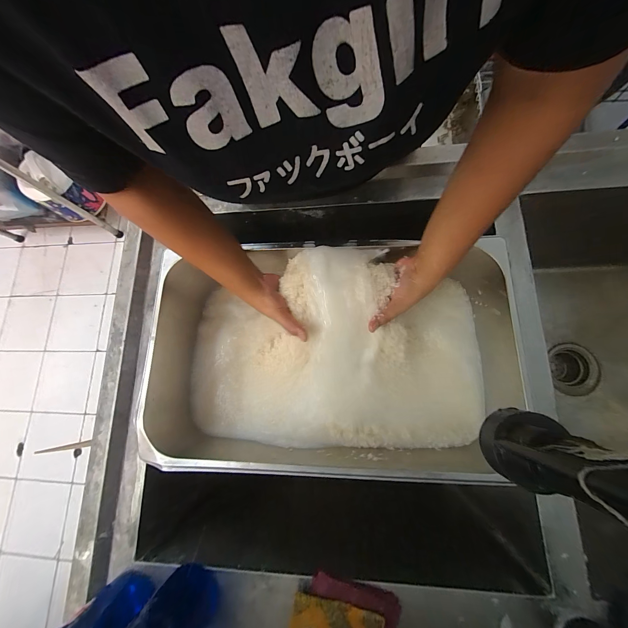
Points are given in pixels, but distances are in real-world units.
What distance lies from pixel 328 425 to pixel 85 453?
1.375 m

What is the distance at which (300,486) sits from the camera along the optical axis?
1.819 ft

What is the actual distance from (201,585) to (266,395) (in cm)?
23.6

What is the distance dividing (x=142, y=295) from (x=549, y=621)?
654 millimetres

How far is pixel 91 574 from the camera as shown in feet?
1.096

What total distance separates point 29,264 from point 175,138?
76.01 inches

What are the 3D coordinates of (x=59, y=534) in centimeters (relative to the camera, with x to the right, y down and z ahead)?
(-105.8, 91.6, 111.6)

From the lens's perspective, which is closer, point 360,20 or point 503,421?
point 360,20

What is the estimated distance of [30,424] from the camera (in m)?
1.233

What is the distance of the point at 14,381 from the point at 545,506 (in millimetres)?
1993

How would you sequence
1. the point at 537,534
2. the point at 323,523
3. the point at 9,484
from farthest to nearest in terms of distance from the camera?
the point at 9,484 > the point at 323,523 > the point at 537,534

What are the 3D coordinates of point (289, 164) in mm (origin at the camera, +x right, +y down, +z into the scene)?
(-19, -113, 203)

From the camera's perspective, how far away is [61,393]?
49.42 inches

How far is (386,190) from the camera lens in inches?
16.71

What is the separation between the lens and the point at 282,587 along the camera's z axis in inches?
12.60

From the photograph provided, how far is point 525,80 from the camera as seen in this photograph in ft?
0.726

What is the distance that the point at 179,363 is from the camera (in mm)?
451

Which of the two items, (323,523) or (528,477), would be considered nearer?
(528,477)

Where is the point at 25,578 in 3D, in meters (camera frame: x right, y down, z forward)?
(-1.148, 1.054, 1.067)

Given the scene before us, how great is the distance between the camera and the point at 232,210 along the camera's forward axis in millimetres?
450

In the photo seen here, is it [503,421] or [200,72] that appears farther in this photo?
[503,421]

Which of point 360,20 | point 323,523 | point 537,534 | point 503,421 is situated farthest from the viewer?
point 323,523

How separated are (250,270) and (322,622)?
17.03 inches
